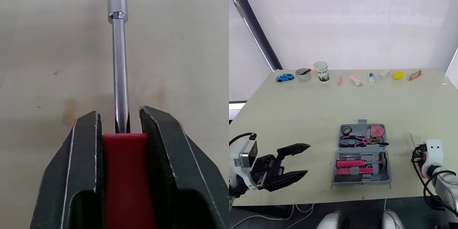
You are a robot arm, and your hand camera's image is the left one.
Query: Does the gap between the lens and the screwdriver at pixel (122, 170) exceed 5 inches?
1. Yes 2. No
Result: 2
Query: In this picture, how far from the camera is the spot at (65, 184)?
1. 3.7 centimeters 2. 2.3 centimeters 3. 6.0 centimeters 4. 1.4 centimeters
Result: 3
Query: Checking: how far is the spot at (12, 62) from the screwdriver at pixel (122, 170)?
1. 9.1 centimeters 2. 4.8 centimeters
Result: 1
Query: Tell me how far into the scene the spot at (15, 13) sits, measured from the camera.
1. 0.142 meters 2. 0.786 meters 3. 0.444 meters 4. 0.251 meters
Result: 1
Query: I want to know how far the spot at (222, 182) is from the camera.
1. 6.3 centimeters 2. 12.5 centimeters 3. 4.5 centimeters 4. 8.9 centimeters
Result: 1
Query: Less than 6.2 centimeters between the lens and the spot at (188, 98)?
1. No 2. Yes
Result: 1
